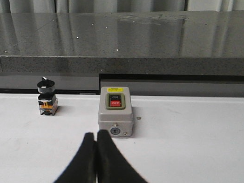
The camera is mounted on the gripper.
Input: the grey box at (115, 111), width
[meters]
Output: I'd estimate 0.056m.
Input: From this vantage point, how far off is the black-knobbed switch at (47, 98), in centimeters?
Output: Estimated at 44.6cm.
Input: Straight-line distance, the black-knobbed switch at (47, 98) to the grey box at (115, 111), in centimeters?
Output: Approximately 14.4cm.
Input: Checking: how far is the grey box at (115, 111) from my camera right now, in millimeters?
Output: It's about 381mm away.
